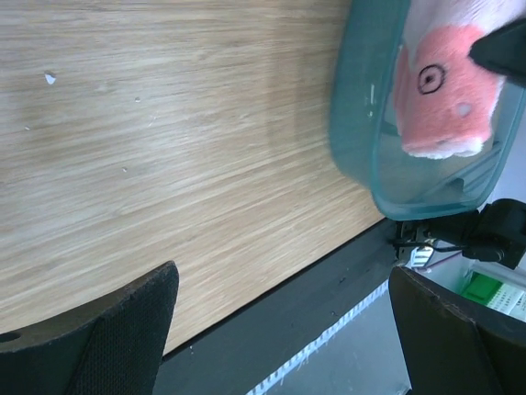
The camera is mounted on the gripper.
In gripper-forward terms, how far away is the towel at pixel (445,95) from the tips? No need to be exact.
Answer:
14 centimeters
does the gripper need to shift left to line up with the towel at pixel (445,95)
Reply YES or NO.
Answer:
NO
